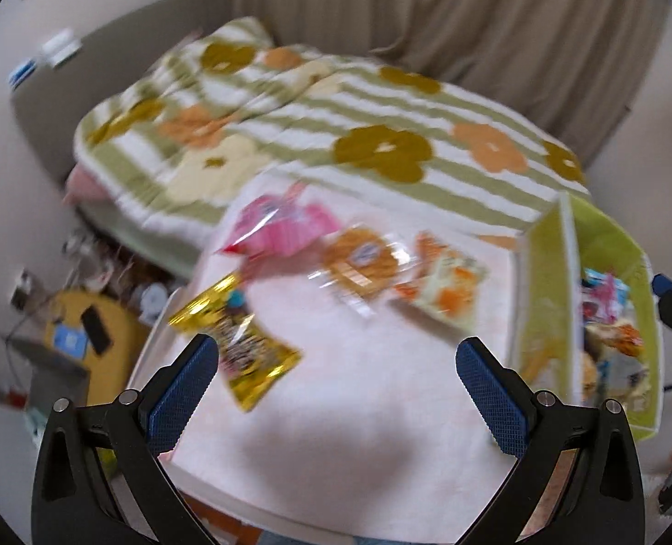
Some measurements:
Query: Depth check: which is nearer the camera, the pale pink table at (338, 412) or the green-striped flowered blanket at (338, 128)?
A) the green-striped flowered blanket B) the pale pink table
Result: B)
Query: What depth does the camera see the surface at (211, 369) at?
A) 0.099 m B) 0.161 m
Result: A)
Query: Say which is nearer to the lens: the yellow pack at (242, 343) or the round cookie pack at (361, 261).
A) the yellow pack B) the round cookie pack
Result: A)
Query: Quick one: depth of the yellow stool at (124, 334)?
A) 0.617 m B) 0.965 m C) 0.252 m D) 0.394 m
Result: A)
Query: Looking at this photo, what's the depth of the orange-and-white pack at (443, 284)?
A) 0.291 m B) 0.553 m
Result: A)
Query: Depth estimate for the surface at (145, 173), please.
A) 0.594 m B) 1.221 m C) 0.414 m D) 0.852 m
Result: A)
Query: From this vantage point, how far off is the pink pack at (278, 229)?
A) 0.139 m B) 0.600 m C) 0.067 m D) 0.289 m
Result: D)
